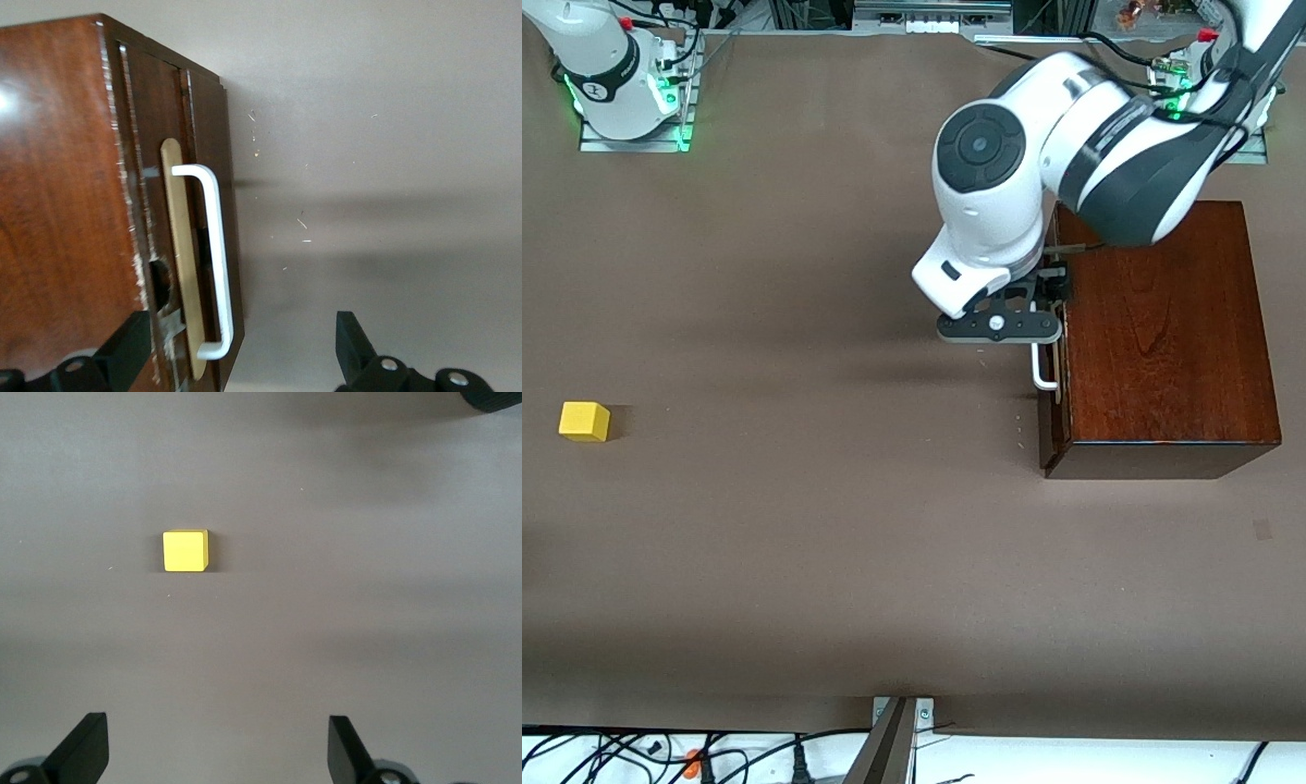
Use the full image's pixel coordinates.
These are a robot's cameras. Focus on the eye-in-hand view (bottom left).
Along the gripper's pointing direction, the block @ (186, 551) lies ahead of the fingertips by 32 cm.
The arm's lateral step to align the jaws with the block @ (186, 551) is 6 cm to the left.
